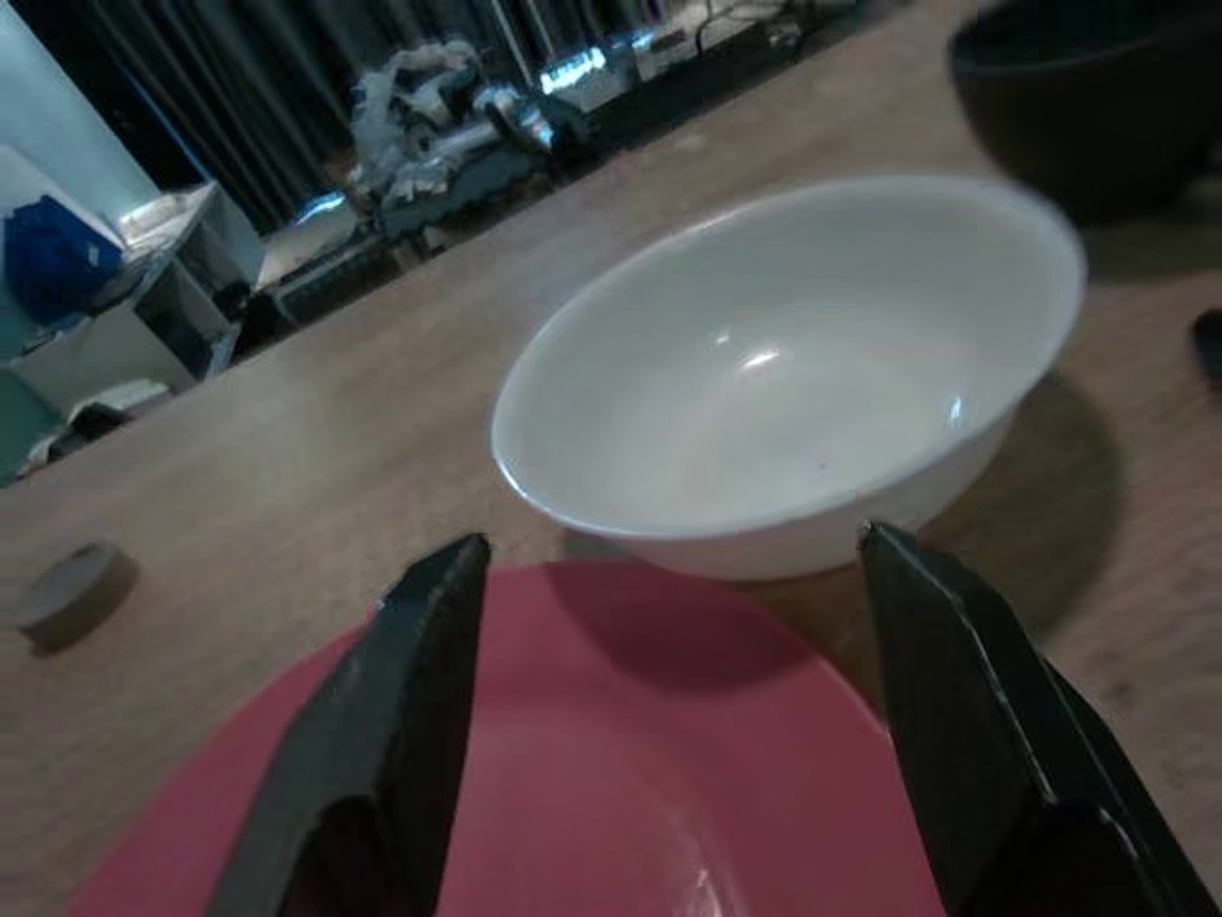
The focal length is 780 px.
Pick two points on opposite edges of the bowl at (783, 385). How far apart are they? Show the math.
Actual span ≈ 13.2 cm
Edge pixels: (539, 511), (1076, 235)
Span in pixels = sqrt((1076 - 539)^2 + (511 - 235)^2) = 604 px
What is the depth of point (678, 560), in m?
0.171
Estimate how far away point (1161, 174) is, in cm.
22.4
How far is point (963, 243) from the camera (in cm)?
19.7
